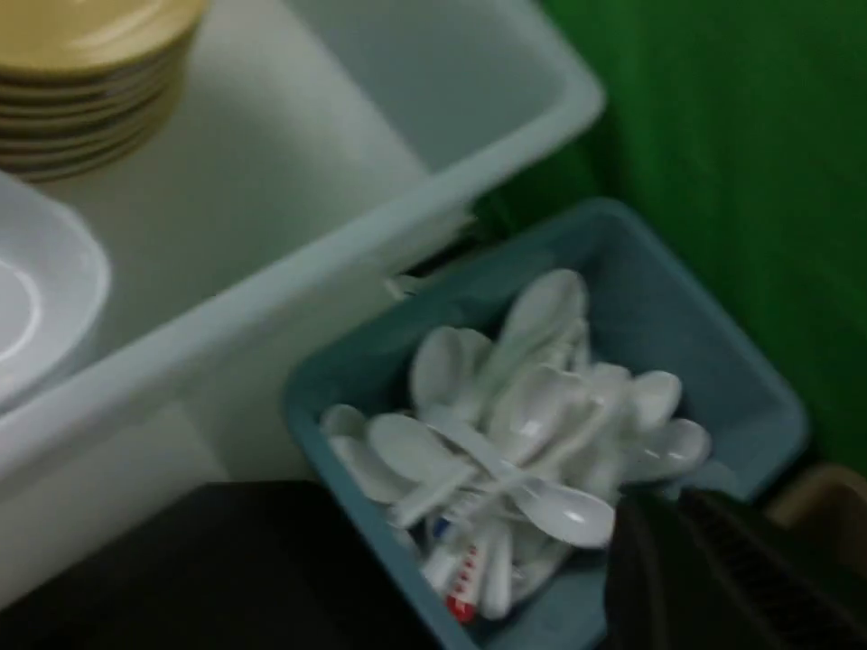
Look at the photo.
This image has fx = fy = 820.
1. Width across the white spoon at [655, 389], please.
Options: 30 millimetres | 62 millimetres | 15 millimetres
30 millimetres
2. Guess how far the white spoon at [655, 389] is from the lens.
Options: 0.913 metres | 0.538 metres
0.538 metres
